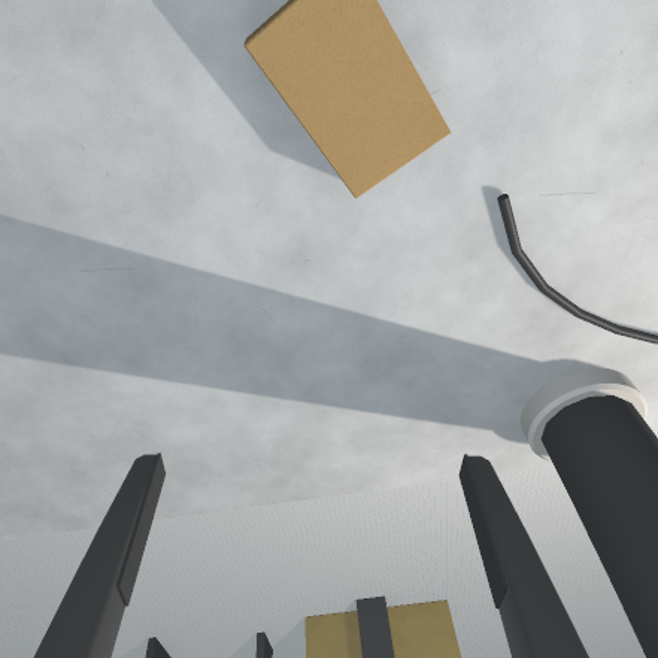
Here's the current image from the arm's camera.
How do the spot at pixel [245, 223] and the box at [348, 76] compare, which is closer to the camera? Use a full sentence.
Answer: Comparing how far the spot at pixel [245, 223] and the box at [348, 76] are from the camera, the nearer is the box at [348, 76].
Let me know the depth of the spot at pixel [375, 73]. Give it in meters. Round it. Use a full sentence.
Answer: In this image, the depth of the spot at pixel [375, 73] is roughly 0.25 meters.
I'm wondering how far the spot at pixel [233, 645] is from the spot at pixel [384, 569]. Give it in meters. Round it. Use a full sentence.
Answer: Between the spot at pixel [384, 569] and the spot at pixel [233, 645], the distance is 0.92 meters.
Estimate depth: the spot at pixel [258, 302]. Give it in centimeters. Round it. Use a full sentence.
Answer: In camera coordinates, the spot at pixel [258, 302] has a depth of 34 centimeters.
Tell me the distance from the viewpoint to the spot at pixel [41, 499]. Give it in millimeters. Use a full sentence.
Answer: Relative to the camera, the spot at pixel [41, 499] sits at a depth of 451 millimeters.
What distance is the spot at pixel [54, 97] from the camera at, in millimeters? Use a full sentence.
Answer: The estimated depth of the spot at pixel [54, 97] from the camera is 261 millimeters.
